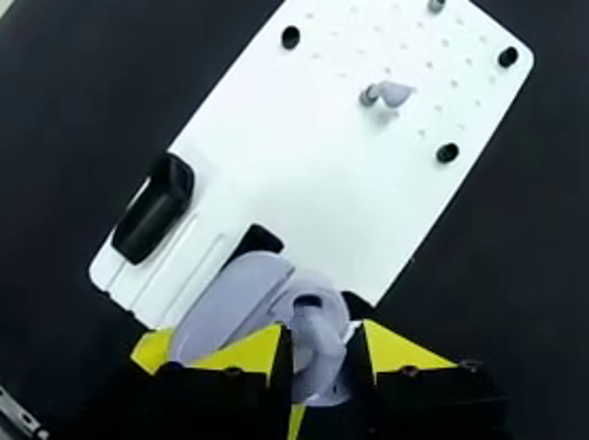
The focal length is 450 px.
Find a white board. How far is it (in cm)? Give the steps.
Pixel: (343, 175)
Edges: (213, 92), (418, 245)
Size in the image = √((418 − 213)² + (245 − 92)²) = 256 px
Real size ≈ 15.6 cm
Distance = focal length × real size ÷ size in the image = 450 × 15.6 ÷ 256 = 27.4 cm
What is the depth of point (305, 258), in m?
0.263
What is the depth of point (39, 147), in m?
0.258
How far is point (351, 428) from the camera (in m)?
0.262
